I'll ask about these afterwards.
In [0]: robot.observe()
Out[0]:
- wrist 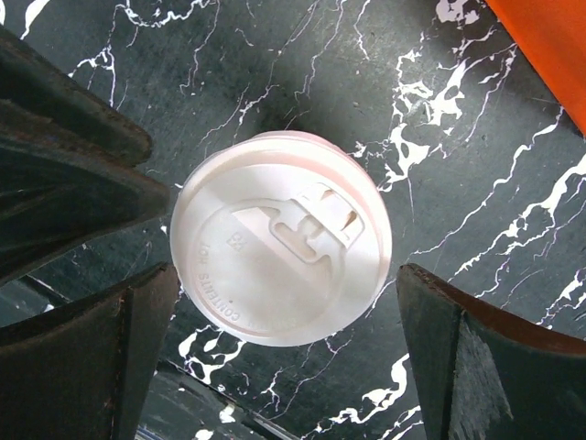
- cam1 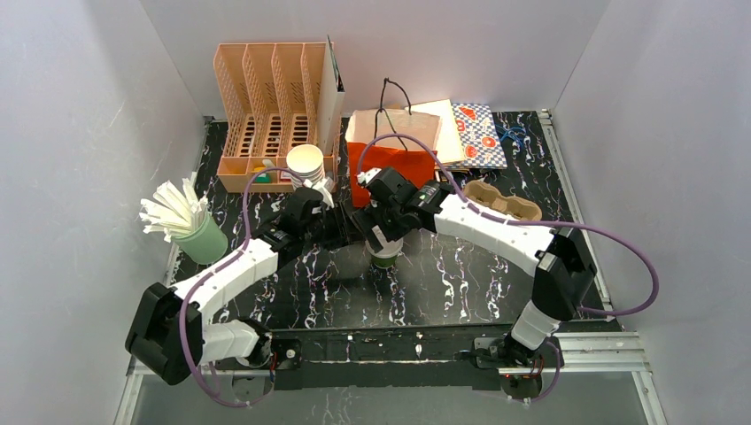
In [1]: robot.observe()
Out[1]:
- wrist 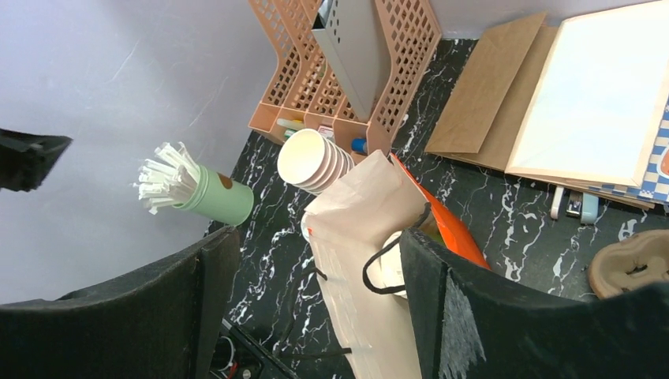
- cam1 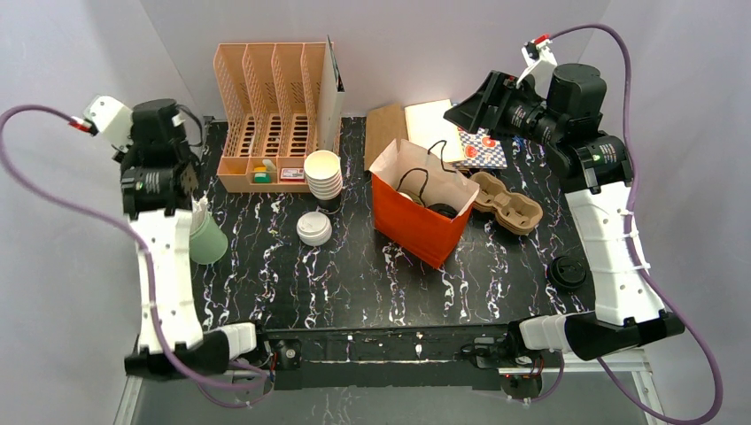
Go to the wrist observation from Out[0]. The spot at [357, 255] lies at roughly 144 mm from the camera.
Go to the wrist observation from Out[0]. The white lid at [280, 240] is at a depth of 147 mm.
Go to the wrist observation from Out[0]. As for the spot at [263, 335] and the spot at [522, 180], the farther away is the spot at [522, 180].
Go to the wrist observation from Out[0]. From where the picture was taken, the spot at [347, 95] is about 242 mm away.
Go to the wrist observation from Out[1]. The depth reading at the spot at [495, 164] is 502 mm.
